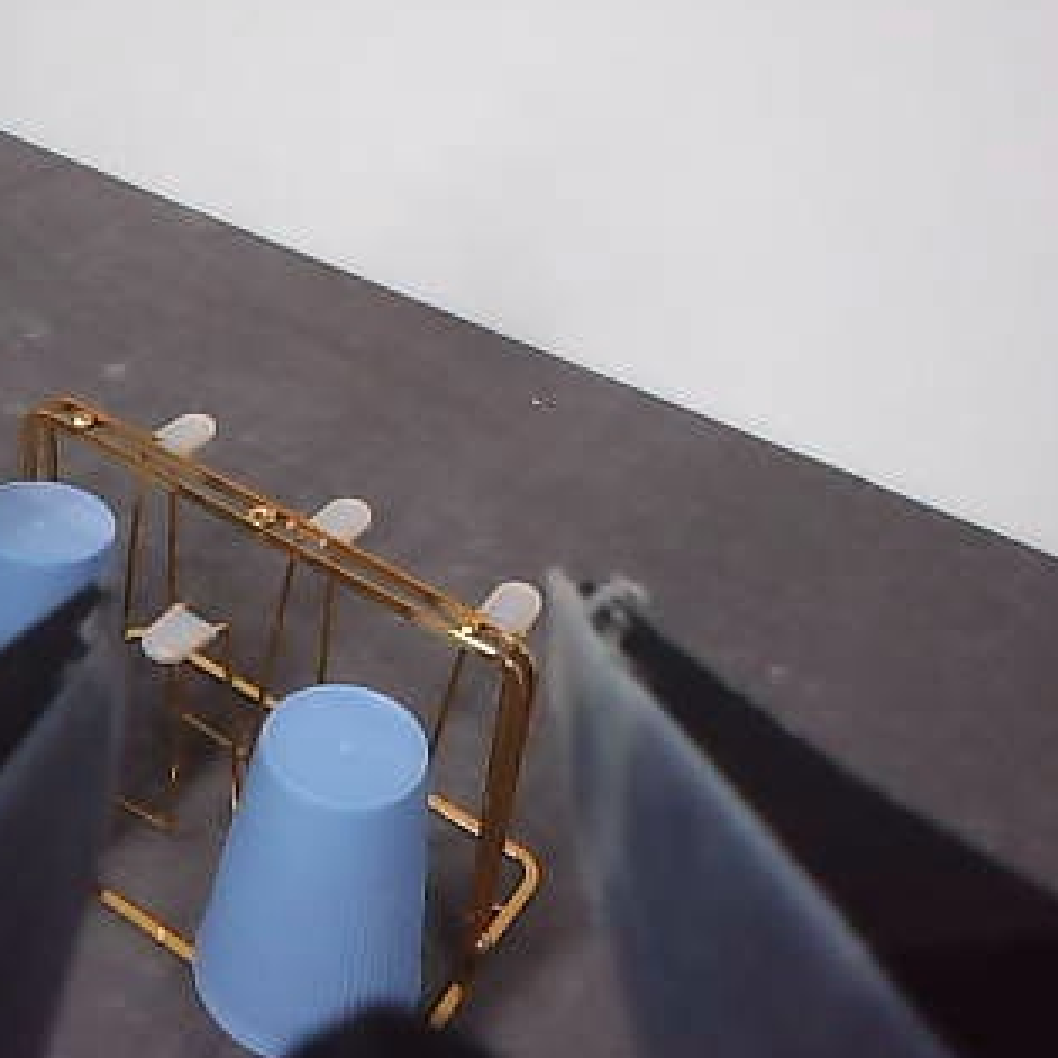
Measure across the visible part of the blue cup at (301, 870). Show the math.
Real span ≈ 6.8 cm
Endpoints: (219, 866), (421, 877)
Span in the image = √((421 − 219)² + (877 − 866)²) = 202 px
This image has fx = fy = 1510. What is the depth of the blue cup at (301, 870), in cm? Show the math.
Depth = focal length × real span ÷ span in the image = 1510 × 6.8 ÷ 202 = 50.8 cm
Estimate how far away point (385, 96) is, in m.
0.96
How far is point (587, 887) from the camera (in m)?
0.64
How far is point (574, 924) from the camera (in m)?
0.62
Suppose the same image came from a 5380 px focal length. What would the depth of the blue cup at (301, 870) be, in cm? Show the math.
Depth = focal length × real span ÷ span in the image = 5380 × 6.8 ÷ 202 = 181.1 cm
